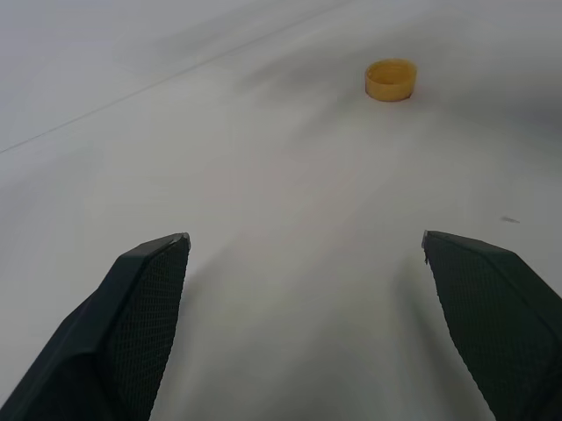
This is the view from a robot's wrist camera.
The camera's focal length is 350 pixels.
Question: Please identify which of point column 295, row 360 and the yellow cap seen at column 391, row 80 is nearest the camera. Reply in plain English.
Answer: The nearer one is point column 295, row 360.

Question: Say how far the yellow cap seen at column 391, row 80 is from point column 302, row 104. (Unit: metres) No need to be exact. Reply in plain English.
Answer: Straight line: 0.06 m.

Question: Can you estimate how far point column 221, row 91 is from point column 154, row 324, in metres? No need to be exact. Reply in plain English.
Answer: It comes to 0.19 m.

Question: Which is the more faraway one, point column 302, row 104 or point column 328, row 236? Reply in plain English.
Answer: Point column 302, row 104 is deeper.

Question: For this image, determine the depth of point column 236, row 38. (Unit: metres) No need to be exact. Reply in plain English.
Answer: About 0.29 m.

